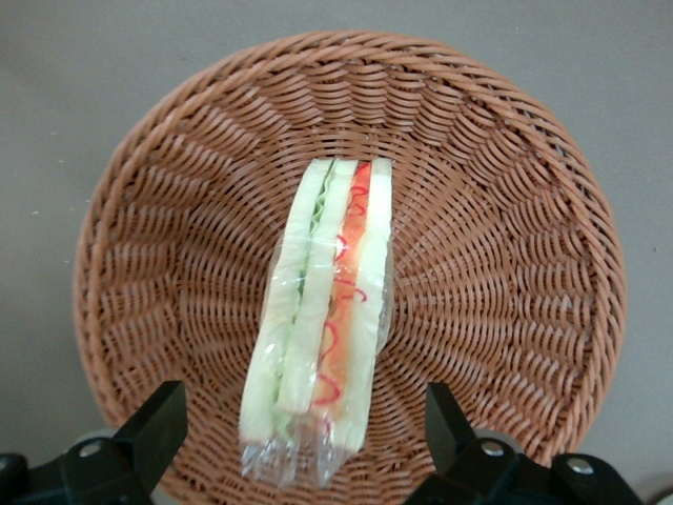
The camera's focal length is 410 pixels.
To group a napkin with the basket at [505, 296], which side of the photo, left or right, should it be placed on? right
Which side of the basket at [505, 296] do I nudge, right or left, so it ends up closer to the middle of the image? right
